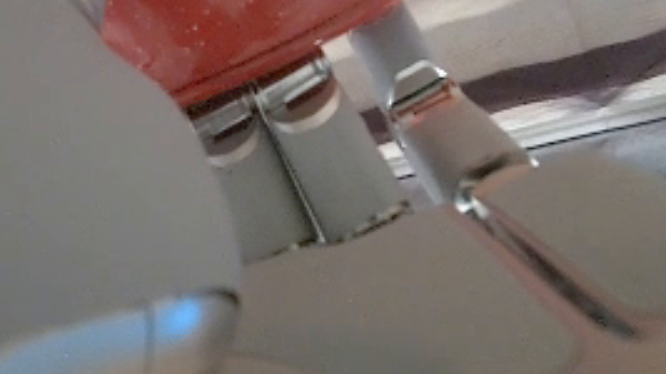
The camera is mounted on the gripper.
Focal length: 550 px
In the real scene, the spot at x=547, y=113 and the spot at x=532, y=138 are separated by 2.4 cm, point to point.
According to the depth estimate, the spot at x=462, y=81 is 57.9 cm from the camera.
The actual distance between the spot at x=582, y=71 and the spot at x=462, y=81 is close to 9.7 cm.
